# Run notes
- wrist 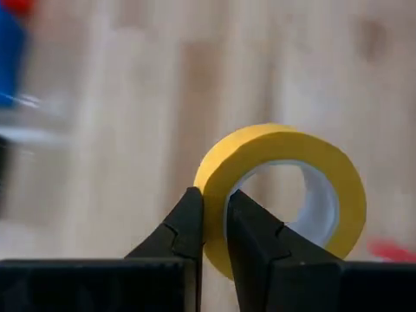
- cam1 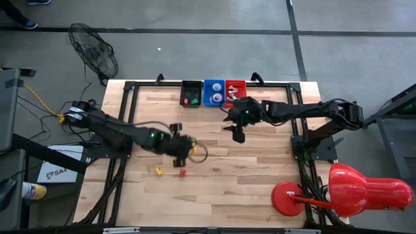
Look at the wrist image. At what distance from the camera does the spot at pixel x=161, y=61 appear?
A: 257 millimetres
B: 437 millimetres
A
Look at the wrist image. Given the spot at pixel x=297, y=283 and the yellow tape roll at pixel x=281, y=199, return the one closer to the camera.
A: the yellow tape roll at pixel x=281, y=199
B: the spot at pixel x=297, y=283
B
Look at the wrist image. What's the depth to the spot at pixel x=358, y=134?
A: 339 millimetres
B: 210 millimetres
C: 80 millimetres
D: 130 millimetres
B
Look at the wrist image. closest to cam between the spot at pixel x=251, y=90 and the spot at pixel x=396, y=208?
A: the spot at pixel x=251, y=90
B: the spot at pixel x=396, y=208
B
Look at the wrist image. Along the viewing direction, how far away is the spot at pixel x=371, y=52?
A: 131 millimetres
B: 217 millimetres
B
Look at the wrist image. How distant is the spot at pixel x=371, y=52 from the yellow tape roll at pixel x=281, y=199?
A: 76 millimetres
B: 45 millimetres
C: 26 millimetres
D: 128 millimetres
D
